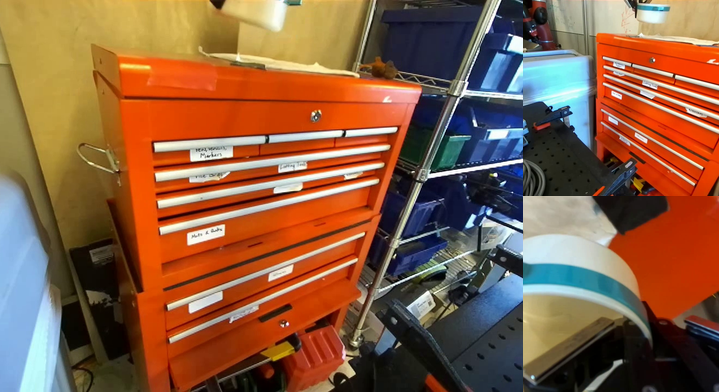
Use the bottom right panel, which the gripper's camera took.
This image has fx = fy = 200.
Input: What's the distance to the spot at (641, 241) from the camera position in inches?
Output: The camera is 8.2 in from the spot at (641, 241).
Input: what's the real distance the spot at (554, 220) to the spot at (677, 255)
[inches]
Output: Around 5.3 in, point to point.
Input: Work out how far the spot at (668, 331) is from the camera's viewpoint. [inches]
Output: The spot at (668, 331) sits about 4.8 in away.
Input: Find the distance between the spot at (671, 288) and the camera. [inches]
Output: The depth is 10.9 in.
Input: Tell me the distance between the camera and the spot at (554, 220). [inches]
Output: It's 7.0 in away.
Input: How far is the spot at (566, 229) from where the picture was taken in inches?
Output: Around 7.3 in.
